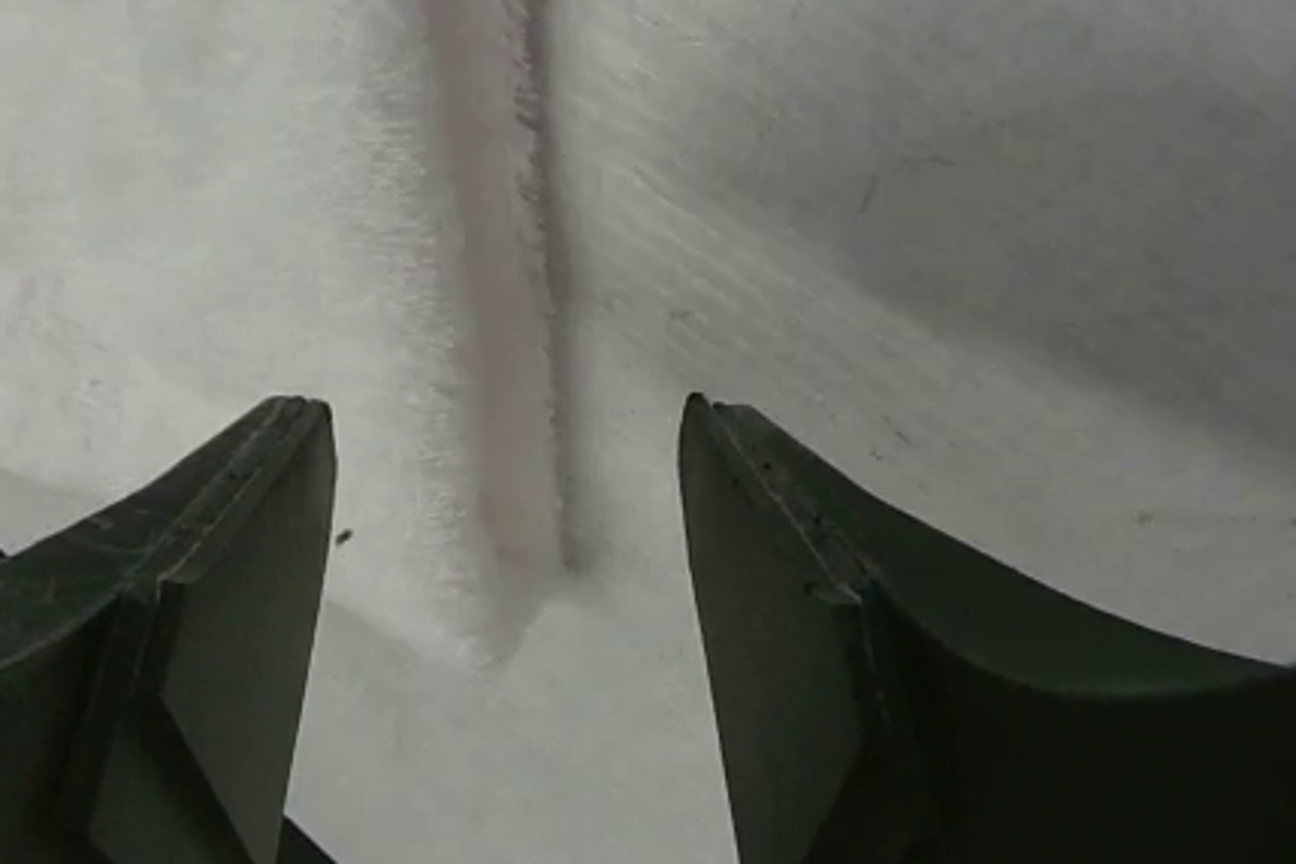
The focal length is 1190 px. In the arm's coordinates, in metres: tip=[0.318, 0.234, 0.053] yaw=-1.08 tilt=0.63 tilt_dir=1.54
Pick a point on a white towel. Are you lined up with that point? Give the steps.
White towel: pixel (122, 19)
Where the gripper would land if lowered vertically: (660, 232)
Gap right in the picture ≈ -0.096 m
Gap up in the picture ≈ 0.020 m
Picture right, in the arm's axes = (cos(yaw), sin(yaw)) = (cos(-1.08), sin(-1.08)) = (0.471, -0.882)
Picture up, in the arm's axes = (-sin(yaw), cos(yaw)) = (0.882, 0.471)
Move = gap right × picture right + gap up × picture up = -0.096 × (0.471, -0.882) + 0.020 × (0.882, 0.471) = (-0.028, 0.094) m
Goal = tip + move = (0.318, 0.234) + (-0.028, 0.094) = (0.290, 0.328) m
Length of the move = √((-0.028)² + 0.094²) = 0.098 m
Lined up (within 0.02 m)? 0.098 ≥ 0.02, so no
